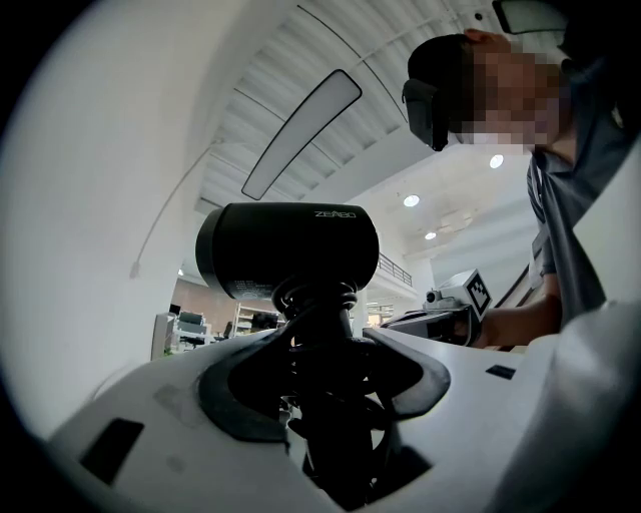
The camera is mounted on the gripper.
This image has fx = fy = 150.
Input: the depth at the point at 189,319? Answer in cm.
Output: approx. 285.1 centimetres
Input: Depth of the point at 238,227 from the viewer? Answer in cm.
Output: approx. 10.3 centimetres
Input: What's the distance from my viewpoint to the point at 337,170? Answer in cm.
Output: approx. 149.8 centimetres
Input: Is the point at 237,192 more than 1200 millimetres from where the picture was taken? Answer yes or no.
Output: yes
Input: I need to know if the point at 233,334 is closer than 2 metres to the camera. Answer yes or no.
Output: no
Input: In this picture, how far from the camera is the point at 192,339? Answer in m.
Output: approx. 2.886 metres
